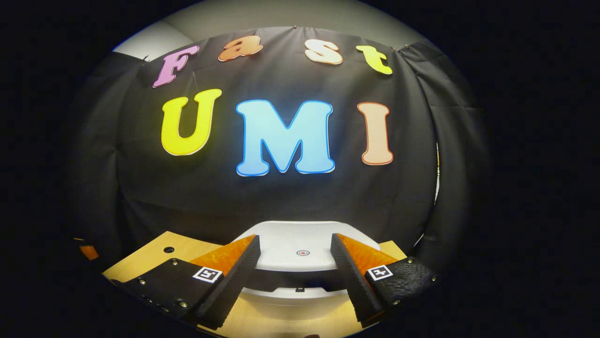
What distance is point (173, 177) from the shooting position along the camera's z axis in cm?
44.4

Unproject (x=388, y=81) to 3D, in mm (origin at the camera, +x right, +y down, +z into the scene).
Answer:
(417, -468, 453)

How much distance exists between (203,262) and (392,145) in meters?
0.64

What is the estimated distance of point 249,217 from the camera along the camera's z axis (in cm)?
49.8

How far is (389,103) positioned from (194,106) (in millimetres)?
791

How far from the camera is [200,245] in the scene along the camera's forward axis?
0.42 meters

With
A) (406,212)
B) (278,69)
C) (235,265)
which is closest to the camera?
(235,265)

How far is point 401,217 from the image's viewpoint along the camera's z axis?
529 mm

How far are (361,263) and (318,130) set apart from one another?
455 mm

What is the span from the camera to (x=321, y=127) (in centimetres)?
47.3

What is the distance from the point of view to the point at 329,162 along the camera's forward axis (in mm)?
489

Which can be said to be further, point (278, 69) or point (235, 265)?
point (278, 69)

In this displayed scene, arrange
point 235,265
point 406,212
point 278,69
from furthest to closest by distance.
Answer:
point 406,212, point 278,69, point 235,265

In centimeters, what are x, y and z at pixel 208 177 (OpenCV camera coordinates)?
(-31.1, 1.7, 46.8)

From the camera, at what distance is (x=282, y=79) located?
1.474 feet

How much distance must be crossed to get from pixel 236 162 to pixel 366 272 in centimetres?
48.8

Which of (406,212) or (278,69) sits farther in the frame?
(406,212)

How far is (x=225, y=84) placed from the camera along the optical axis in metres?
0.43

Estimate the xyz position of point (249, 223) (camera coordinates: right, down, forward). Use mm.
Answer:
(-173, 208, 502)

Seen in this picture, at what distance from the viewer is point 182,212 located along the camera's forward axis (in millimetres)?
467

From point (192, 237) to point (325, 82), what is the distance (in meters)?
0.91

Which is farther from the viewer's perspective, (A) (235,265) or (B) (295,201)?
(B) (295,201)

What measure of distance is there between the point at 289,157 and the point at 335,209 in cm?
26.1
